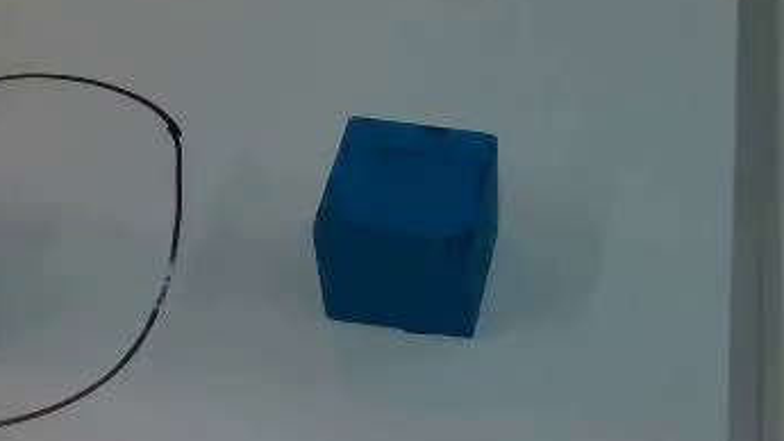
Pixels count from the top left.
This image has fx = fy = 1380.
What's the depth to the blue cube (inches)? A rough figure will do.
Answer: 16 in
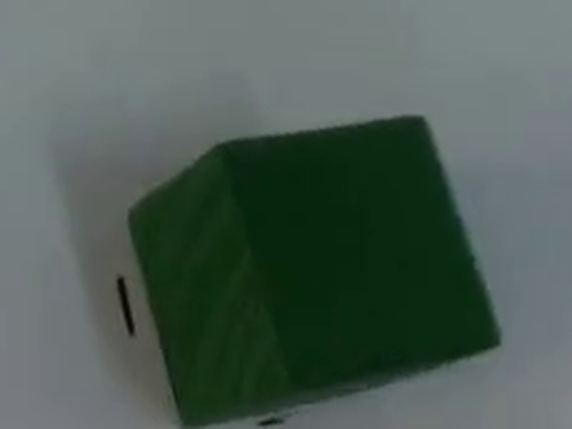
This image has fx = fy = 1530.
What's the depth to the green cube (inches)? A rough figure will do.
Answer: 11 in
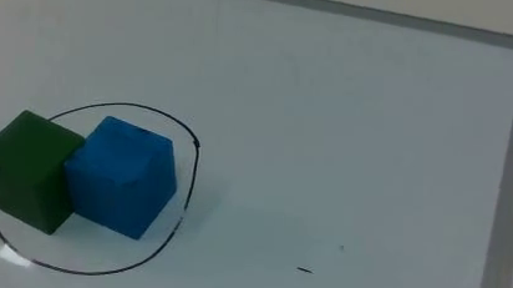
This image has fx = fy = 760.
What's the depth to the blue cube @ 120,173 (inches)? A rough figure will do.
Answer: 18 in
